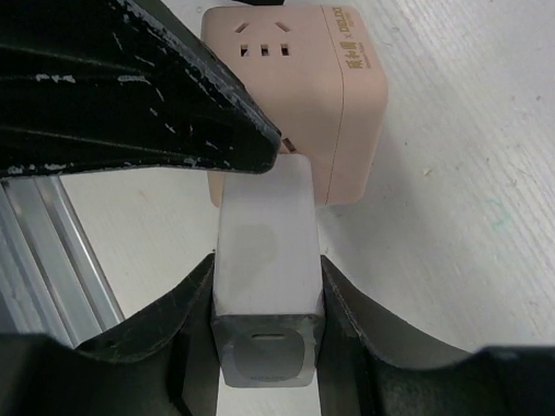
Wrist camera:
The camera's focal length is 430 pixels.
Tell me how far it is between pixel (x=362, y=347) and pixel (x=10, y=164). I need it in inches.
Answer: 3 in
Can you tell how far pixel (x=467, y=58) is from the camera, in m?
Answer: 0.20 m
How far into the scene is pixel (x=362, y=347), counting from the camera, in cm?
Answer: 7 cm
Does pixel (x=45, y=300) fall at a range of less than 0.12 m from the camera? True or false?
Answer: false
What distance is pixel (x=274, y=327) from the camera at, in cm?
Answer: 11 cm
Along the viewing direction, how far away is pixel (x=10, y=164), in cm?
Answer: 9 cm
